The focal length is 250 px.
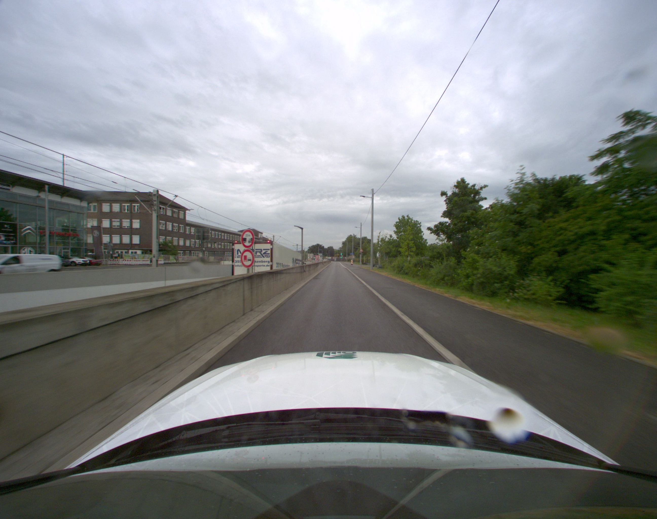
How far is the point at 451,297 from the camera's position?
8.86m

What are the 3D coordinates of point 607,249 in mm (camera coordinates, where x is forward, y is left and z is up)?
(7054, -7876, 250)

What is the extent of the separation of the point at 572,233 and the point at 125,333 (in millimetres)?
11827

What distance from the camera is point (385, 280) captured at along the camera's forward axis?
16259mm

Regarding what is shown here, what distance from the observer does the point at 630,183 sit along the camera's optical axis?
27.3 ft

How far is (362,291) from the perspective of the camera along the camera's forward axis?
11.4m

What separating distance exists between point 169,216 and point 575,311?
257 feet

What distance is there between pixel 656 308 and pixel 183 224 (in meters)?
83.5

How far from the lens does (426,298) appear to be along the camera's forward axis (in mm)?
8691

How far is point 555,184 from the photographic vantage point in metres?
12.3

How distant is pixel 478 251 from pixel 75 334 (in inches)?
620

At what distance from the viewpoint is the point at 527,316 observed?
5.90 meters

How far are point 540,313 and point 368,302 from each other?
15.3 ft

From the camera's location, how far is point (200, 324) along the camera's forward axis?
4.26m

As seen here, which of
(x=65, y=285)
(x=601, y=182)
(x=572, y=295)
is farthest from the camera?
(x=65, y=285)

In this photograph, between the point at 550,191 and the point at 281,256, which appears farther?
the point at 281,256

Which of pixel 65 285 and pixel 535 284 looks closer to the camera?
pixel 535 284

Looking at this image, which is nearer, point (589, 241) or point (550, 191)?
point (589, 241)

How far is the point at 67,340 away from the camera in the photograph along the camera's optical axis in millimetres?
2139

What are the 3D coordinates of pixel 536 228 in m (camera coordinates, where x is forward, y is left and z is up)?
(9.65, -7.98, 1.13)

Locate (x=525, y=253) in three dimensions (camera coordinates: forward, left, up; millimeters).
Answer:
(10721, -8403, 219)

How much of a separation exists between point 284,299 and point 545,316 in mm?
7446

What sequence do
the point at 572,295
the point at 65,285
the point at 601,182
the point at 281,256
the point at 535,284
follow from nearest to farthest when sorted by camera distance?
the point at 535,284
the point at 572,295
the point at 601,182
the point at 65,285
the point at 281,256
